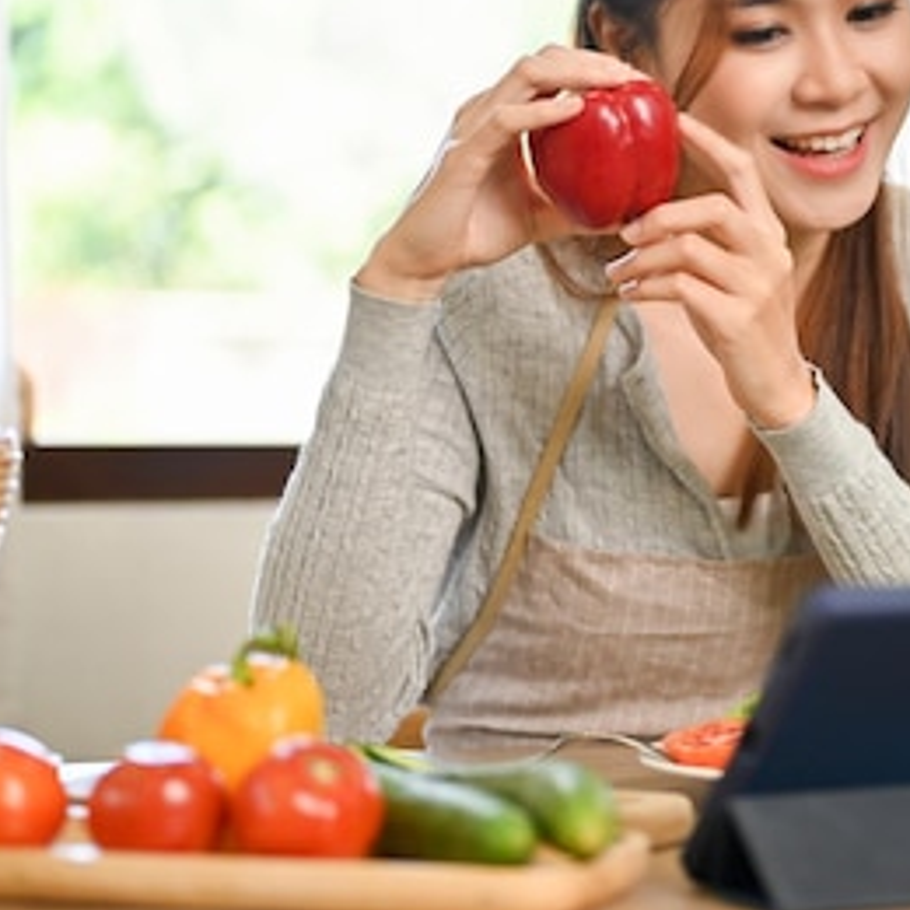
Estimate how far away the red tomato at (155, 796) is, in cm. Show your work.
Edges: (87, 801), (224, 801)
Physical span ≈ 6.2 cm
Span in pixels = 224 − 87 = 137 px
Focal length ≈ 2930 px
Distance = focal length × physical span / span in pixels = 2930 × 6.2 / 137 = 132.6 cm
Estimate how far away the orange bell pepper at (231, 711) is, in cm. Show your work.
Edges: (157, 735), (295, 648)
Physical span ≈ 7.8 cm
Span in pixels = √((295 − 157)² + (735 − 648)²) = 163 px
Distance = focal length × physical span / span in pixels = 2930 × 7.8 / 163 = 140.2 cm
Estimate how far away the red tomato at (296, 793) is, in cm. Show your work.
Edges: (228, 801), (383, 801)
Physical span ≈ 6.9 cm
Span in pixels = 383 − 228 = 155 px
Distance = focal length × physical span / span in pixels = 2930 × 6.9 / 155 = 130.4 cm
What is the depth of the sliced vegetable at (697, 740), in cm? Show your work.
Edges: (659, 751), (746, 727)
Physical span ≈ 5.4 cm
Span in pixels = √((746 − 659)² + (751 − 727)²) = 90 px
Distance = focal length × physical span / span in pixels = 2930 × 5.4 / 90 = 175.8 cm
